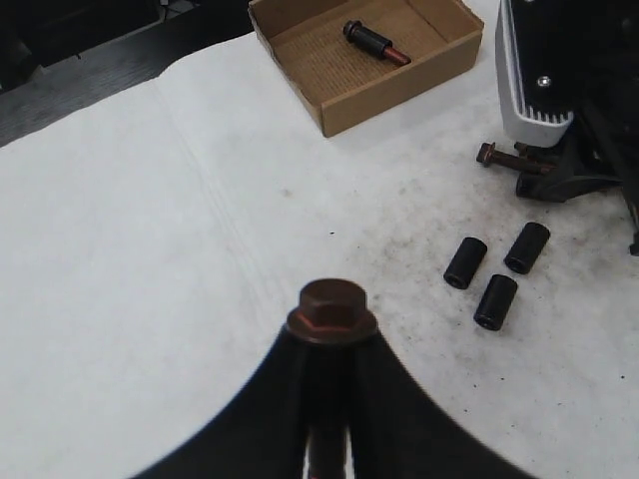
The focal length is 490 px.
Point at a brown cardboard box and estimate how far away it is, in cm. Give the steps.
Pixel: (326, 57)
Edges: (281, 68), (469, 68)
Apparent span = 469 - 281 = 188 px
Physical span ≈ 17.2 cm
Depth = focal length * physical span / apparent span = 490 * 17.2 / 188 = 44.8 cm
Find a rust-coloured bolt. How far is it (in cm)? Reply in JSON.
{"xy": [331, 314], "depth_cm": 10.4}
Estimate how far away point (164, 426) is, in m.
0.321
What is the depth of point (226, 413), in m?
0.077
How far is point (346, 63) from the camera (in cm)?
46.0
